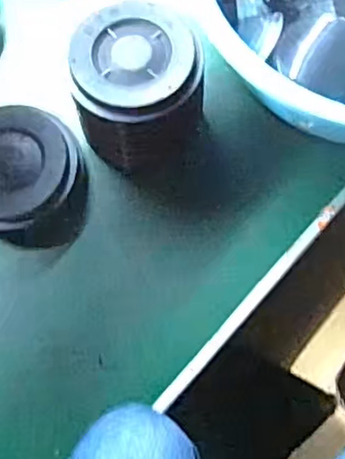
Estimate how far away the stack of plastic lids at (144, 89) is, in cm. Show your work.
Edge pixels: (135, 1), (135, 175)
Real size ≈ 16.7 cm
Size in the image = 175 - 1 = 174 px
Focal length ≈ 630 px
Depth = focal length * real size / size in the image = 630 * 16.7 / 174 = 60.5 cm
